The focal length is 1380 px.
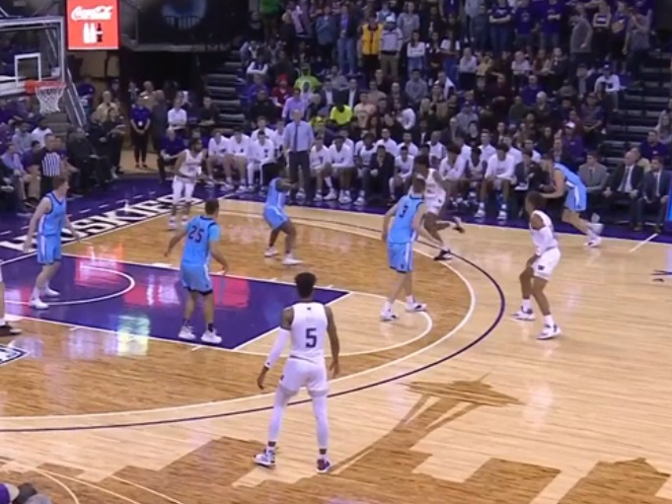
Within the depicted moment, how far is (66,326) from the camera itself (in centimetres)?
1608

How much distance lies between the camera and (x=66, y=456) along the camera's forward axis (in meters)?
11.7

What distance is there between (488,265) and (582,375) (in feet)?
18.6

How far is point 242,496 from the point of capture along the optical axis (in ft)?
35.4

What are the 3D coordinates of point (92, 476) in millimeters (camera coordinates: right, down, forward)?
(-1994, 1843, 11234)

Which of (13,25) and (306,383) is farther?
(13,25)

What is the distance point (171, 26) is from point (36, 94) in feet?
23.8

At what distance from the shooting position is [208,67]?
33169 mm

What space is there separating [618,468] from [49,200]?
24.9ft

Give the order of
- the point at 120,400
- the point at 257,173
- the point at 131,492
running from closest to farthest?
the point at 131,492 → the point at 120,400 → the point at 257,173

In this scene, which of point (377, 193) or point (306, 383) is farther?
point (377, 193)

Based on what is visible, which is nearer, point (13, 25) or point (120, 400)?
point (120, 400)

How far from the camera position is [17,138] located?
81.5ft

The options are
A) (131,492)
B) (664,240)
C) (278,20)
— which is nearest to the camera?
(131,492)

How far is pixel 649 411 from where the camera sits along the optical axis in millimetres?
13245

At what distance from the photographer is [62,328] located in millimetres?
15984

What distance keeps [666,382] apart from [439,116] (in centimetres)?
1310

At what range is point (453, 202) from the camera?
24543mm

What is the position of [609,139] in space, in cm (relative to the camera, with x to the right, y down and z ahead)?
(524, -216, 2682)

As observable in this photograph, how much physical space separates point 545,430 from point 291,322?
301 cm

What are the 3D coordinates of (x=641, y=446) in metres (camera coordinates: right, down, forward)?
(2.67, 1.70, 12.21)

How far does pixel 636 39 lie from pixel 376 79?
5.28 meters

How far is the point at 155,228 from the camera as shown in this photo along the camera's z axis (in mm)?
22535
